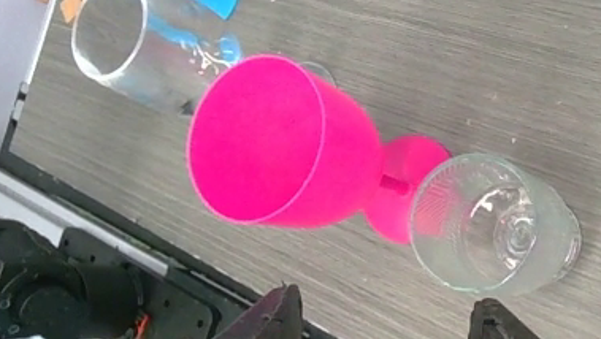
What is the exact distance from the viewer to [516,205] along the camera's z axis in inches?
15.28

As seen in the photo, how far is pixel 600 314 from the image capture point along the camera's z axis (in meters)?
0.380

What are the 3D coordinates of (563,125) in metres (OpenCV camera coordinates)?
(0.164, -0.027, 0.413)

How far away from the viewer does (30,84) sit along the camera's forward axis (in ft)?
2.433

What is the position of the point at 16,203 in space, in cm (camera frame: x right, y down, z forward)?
(-27.7, 3.6, 72.0)

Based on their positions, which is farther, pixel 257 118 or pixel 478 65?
pixel 478 65

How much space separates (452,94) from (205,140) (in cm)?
18.2

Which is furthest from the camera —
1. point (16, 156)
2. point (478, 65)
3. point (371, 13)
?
point (16, 156)

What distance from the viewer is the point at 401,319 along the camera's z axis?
45.6 centimetres

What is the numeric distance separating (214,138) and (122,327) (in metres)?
0.260

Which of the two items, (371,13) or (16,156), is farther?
(16,156)

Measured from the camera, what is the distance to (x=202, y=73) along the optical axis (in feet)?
1.364

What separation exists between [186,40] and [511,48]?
0.204 m

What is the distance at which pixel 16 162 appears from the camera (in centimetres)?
74.1

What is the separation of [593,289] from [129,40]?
1.008 ft

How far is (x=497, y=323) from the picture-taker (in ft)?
0.380

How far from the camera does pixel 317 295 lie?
1.635ft

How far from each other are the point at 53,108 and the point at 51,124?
0.016 meters

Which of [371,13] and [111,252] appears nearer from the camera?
[371,13]

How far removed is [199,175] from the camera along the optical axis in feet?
1.184

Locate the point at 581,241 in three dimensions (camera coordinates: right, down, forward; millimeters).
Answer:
(170, 43, 394)

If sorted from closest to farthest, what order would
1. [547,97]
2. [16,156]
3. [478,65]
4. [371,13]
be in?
[547,97]
[478,65]
[371,13]
[16,156]

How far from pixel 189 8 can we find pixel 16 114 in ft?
1.439
